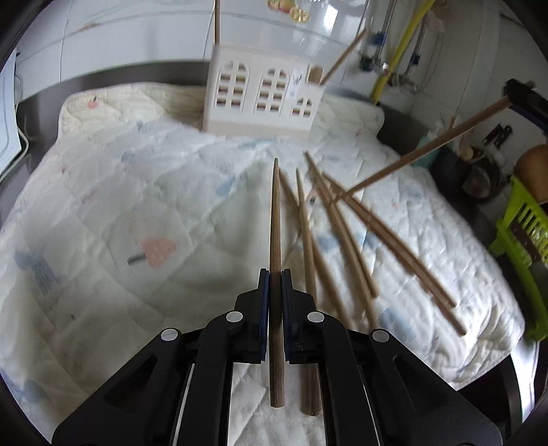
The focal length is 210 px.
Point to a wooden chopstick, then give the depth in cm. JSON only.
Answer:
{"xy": [275, 219], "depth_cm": 15.9}

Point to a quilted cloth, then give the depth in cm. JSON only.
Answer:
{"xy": [137, 212], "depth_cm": 15.4}

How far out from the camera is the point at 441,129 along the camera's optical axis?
1.344ft

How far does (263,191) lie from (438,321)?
22.2 cm

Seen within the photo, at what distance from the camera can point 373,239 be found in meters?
0.202

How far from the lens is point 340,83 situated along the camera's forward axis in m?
0.427

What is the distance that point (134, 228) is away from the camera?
0.142 m

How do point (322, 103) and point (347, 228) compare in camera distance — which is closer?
point (347, 228)

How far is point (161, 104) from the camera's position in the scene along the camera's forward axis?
30.2cm

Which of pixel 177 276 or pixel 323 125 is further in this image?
pixel 323 125

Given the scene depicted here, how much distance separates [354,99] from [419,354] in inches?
21.02

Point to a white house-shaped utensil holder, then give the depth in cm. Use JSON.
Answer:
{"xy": [262, 97], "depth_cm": 27.7}

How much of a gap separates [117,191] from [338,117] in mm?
482

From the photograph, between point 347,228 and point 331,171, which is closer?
point 347,228

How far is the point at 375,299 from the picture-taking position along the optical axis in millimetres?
149

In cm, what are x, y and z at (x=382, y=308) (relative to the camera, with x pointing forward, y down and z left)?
(14.3, 6.9, -8.5)

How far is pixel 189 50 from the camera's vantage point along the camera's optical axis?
275mm

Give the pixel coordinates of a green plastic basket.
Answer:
(521, 272)

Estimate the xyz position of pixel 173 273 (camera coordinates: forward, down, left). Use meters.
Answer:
(0.127, 0.034, 0.069)

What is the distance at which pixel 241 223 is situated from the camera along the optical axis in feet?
0.575

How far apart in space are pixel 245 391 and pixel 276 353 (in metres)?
0.031
